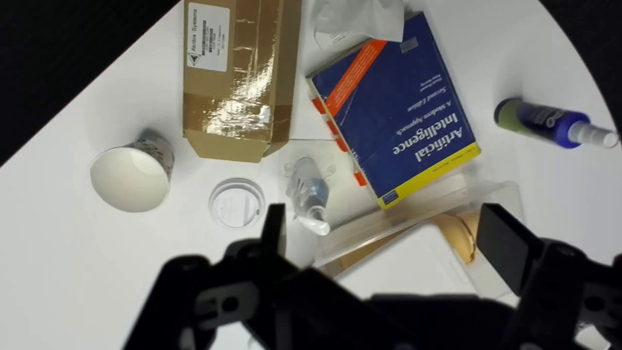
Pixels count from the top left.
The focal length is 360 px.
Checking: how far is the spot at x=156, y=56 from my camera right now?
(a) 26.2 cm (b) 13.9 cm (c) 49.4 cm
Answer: (c) 49.4 cm
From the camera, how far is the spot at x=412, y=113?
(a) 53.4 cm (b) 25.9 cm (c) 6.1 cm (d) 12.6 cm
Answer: (a) 53.4 cm
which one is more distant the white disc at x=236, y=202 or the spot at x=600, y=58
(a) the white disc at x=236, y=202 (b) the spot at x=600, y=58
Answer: (b) the spot at x=600, y=58
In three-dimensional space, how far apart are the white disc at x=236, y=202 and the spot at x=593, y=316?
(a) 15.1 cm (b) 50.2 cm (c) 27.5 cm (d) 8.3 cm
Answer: (b) 50.2 cm
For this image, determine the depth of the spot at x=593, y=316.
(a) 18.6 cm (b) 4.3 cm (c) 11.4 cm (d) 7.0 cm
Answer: (c) 11.4 cm
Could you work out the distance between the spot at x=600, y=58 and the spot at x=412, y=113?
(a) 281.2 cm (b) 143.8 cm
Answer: (b) 143.8 cm
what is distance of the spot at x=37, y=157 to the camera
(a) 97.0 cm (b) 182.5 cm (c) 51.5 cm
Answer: (c) 51.5 cm
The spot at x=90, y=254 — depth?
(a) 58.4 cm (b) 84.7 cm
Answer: (a) 58.4 cm
